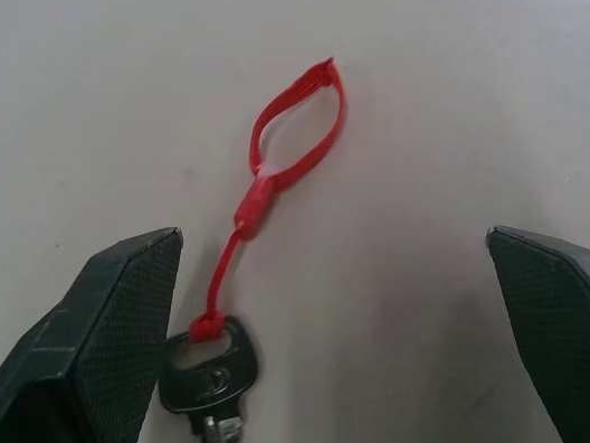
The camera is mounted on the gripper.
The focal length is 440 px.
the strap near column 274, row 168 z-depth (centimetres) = 13.0
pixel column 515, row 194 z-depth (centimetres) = 11.3
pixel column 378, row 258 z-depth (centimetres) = 11.2
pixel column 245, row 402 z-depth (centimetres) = 9.8
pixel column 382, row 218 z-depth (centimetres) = 11.6
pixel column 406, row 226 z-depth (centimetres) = 11.4
